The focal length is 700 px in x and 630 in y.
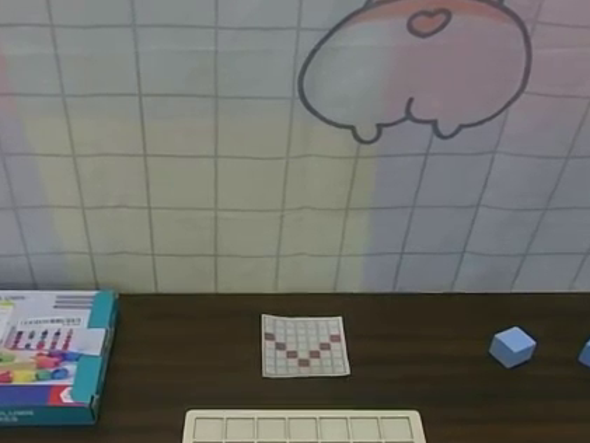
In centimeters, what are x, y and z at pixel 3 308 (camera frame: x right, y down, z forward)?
(-31.3, 10.4, 73.2)

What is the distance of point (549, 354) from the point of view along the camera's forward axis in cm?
75.3

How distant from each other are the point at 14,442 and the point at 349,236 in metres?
0.408

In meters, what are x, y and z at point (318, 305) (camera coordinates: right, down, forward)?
(0.026, 0.107, 0.800)

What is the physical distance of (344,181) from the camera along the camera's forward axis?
0.719 meters

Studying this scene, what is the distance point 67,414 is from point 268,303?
26.2 cm

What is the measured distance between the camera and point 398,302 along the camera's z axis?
0.817 m

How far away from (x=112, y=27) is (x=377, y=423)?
46.5 centimetres

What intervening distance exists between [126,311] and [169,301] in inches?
1.98

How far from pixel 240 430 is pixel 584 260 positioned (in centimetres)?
44.4

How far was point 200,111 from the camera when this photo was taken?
656 mm

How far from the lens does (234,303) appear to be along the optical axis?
795mm

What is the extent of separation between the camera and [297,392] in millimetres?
702

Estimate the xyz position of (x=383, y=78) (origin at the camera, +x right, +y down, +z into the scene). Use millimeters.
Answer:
(79, -142, 641)

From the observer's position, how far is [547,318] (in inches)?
31.59

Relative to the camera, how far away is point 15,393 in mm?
638

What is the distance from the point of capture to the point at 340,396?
703 millimetres
